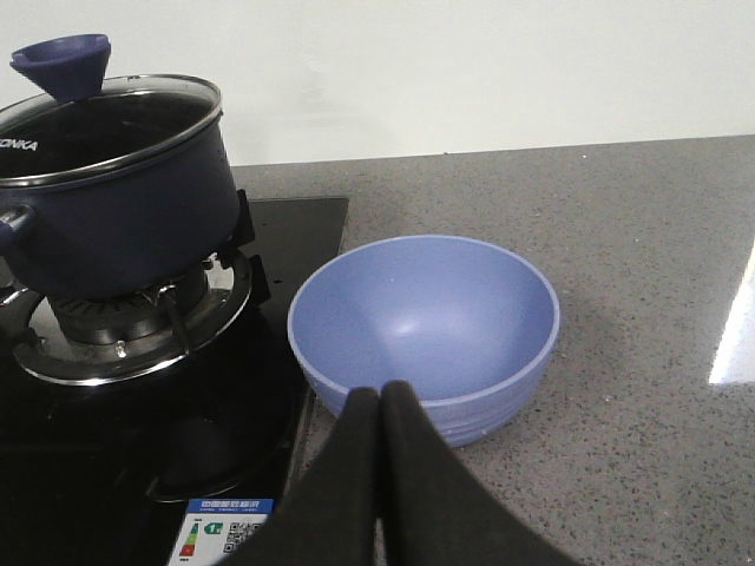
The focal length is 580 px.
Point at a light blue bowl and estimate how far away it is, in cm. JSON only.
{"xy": [452, 315], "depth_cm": 40.0}
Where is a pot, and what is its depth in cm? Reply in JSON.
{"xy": [119, 199], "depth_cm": 33.8}
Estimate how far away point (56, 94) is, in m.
0.373
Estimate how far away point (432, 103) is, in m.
0.636
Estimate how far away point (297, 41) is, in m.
0.604
